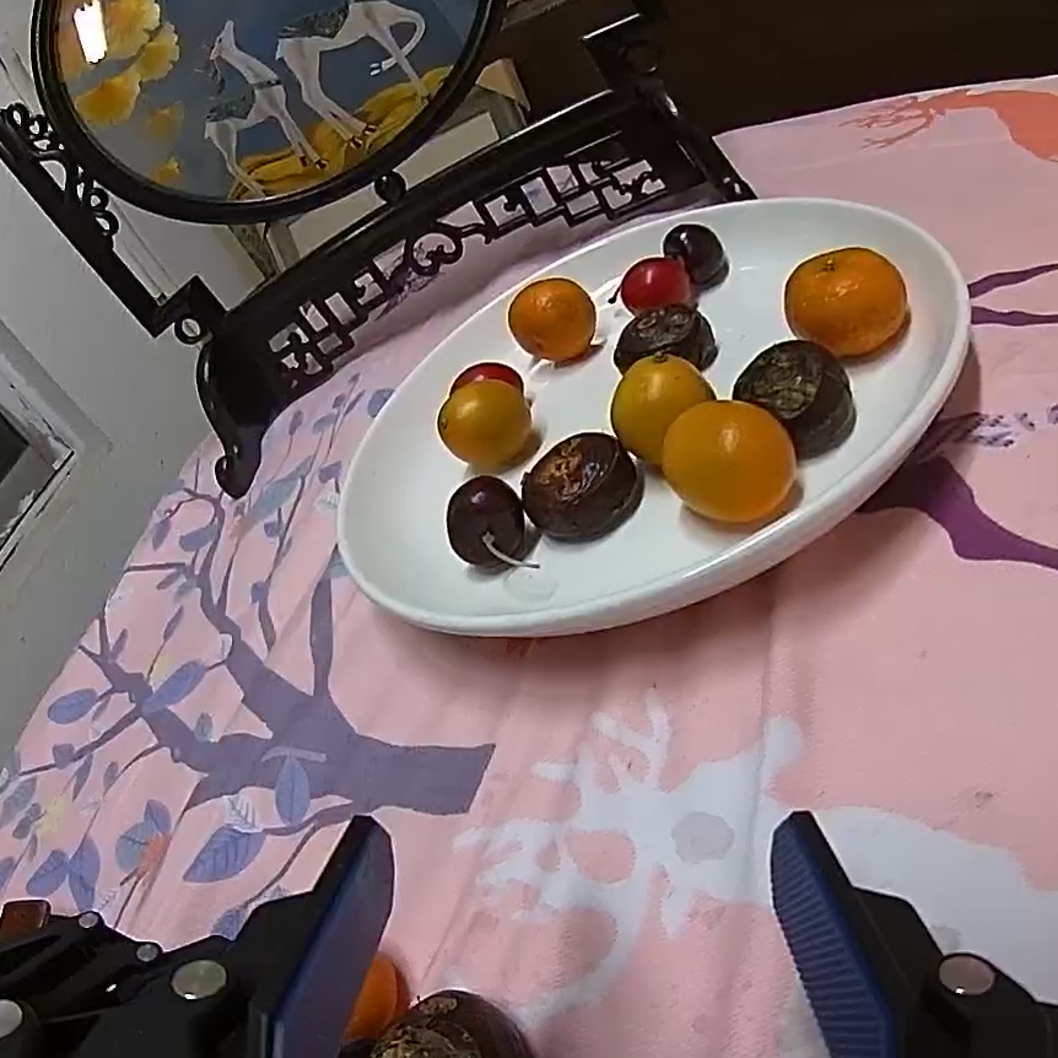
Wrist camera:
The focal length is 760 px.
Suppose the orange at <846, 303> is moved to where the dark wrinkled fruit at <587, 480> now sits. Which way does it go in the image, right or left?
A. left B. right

A. left

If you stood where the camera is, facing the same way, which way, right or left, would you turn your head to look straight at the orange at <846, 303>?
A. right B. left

A. right

